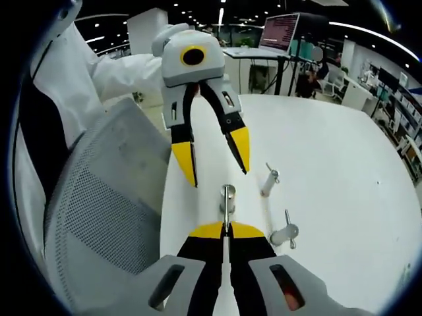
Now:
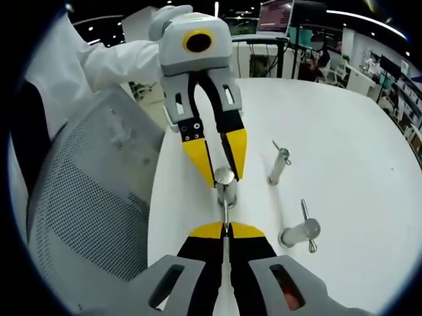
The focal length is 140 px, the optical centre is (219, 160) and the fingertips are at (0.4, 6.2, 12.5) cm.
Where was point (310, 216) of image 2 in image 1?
[291, 222]
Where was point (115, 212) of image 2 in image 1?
[128, 215]
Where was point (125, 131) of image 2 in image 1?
[137, 142]
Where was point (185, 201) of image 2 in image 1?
[192, 207]
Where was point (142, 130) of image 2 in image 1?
[151, 141]
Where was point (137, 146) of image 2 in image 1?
[146, 155]
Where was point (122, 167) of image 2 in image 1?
[134, 175]
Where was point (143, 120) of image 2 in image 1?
[152, 133]
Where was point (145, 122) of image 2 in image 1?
[154, 135]
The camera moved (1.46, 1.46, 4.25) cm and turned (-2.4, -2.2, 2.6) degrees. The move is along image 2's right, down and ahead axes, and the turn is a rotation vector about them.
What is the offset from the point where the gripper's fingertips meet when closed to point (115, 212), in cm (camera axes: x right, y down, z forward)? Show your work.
Match in image 1: (128, 215)
Lens distortion: too large to triangulate
Depth ~ 16.4 cm
Right of the camera ~ -16.6 cm
Down from the camera ~ 8.3 cm
Offset = (right, down, depth) - fingertips = (-16.6, 8.3, 16.4) - (0.4, 6.2, 12.5) = (-17.0, 2.1, 3.9) cm
Between the fingers? no
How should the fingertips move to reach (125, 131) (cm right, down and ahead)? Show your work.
Match in image 1: (137, 142)
Lens distortion: too large to triangulate
Depth ~ 21.8 cm
Right of the camera ~ -17.9 cm
Down from the camera ~ -5.5 cm
Offset = (right, down, depth) - fingertips = (-17.9, -5.5, 21.8) - (0.4, 6.2, 12.5) = (-18.3, -11.7, 9.3) cm
Between the fingers? no
